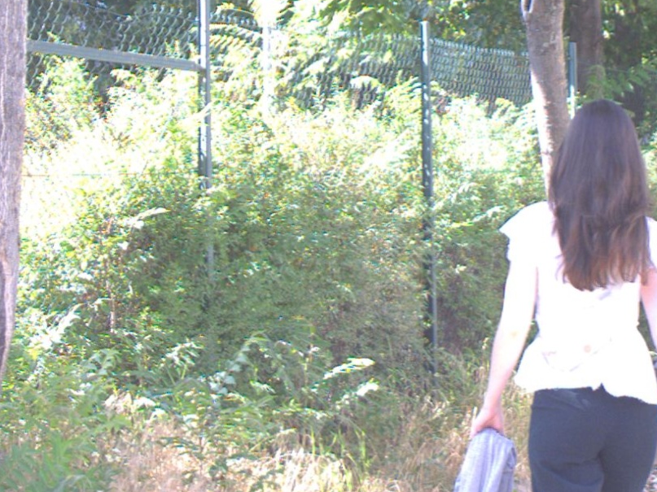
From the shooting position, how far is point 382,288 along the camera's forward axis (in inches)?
498

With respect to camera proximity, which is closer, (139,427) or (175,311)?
(139,427)

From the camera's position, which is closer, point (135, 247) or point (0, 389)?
point (0, 389)

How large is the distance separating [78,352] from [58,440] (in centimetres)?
122

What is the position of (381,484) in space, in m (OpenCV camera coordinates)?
(0.20, 0.89, 10.55)

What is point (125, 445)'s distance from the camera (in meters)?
8.65

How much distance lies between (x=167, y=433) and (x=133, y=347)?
18.2 inches

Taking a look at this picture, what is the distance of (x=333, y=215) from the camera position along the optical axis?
12.5m

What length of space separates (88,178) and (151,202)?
40 centimetres

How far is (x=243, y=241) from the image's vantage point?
11490mm

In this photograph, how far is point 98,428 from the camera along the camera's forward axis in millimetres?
8434

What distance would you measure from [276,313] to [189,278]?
651mm

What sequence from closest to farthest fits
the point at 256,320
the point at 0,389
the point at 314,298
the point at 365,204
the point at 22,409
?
the point at 0,389, the point at 22,409, the point at 256,320, the point at 314,298, the point at 365,204

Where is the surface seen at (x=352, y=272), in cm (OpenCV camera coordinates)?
(10, 11, 1227)

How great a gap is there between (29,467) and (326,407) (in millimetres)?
2920

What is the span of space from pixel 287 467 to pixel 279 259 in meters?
1.38

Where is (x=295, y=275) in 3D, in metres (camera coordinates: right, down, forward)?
(-0.14, 0.12, 11.62)

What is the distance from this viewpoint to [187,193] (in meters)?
11.2

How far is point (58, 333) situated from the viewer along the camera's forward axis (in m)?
10.3

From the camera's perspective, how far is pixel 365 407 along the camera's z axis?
10.8 m

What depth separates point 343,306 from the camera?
12.3 meters

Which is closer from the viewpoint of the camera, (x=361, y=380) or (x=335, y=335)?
(x=361, y=380)

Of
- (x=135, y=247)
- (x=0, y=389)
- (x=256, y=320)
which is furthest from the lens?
(x=256, y=320)
